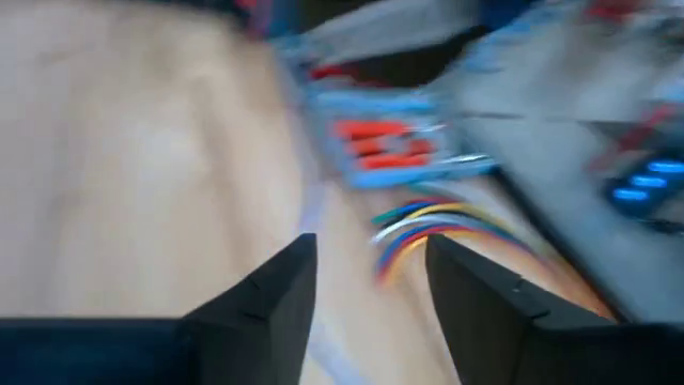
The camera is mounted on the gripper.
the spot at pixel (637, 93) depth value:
3.96 meters
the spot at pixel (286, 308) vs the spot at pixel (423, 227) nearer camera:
The spot at pixel (286, 308)
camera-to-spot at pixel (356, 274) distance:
0.27 meters
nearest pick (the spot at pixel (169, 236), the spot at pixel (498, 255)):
The spot at pixel (169, 236)
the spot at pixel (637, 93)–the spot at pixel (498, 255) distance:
5.04 meters
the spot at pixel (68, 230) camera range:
0.22 meters
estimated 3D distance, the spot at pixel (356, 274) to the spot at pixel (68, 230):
0.19 meters
